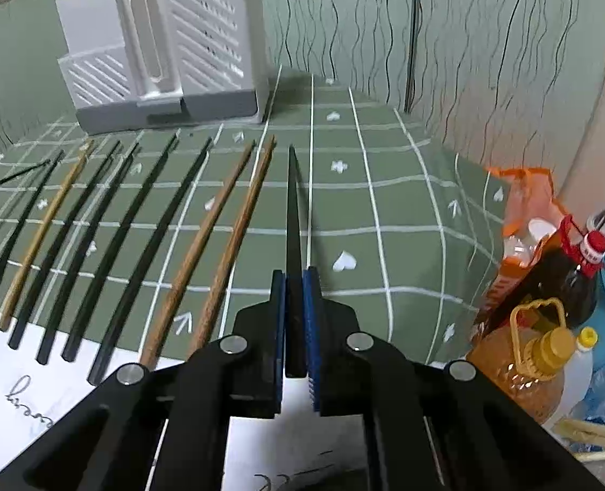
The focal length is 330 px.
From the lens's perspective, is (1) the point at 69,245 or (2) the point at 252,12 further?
(2) the point at 252,12

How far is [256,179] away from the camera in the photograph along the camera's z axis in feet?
0.864

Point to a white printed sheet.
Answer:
(24, 389)

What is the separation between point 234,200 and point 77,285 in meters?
0.140

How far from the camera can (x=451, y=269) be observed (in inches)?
8.65

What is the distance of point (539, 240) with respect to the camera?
0.492 m

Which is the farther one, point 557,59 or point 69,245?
point 557,59

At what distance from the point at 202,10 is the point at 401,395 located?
316 millimetres

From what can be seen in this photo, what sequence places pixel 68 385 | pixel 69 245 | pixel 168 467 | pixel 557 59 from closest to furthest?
pixel 168 467, pixel 68 385, pixel 69 245, pixel 557 59

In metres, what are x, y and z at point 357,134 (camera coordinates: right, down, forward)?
(0.056, -0.109, 0.314)

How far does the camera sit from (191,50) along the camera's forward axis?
26.7cm

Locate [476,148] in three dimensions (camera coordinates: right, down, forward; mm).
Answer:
(379, -198, 624)

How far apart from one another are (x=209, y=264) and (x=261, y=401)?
0.509 feet

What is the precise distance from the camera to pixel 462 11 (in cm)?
42.8

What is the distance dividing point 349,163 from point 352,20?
42.8cm

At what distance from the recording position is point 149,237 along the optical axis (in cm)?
22.8

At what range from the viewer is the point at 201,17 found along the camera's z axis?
240mm

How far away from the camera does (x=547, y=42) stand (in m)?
0.402
